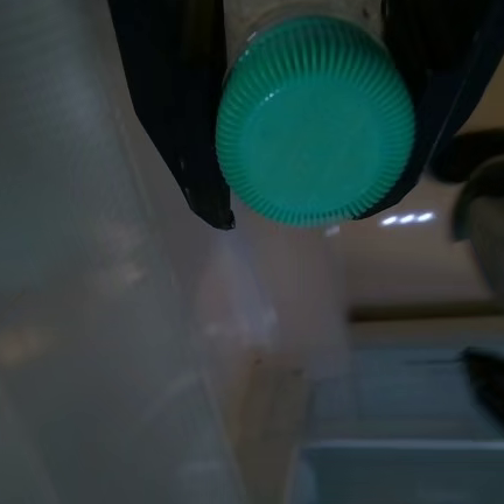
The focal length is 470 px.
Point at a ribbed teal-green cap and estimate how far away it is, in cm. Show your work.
Pixel: (315, 121)
Opposite edges: (217, 118), (414, 118)
Size in the image = 414 - 217 = 197 px
Physical size: about 3.0 cm
Depth = focal length * physical size / size in the image = 470 * 3.0 / 197 = 7.2 cm
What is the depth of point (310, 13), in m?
0.069
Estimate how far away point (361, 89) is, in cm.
6.5
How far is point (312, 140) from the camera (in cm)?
6.9
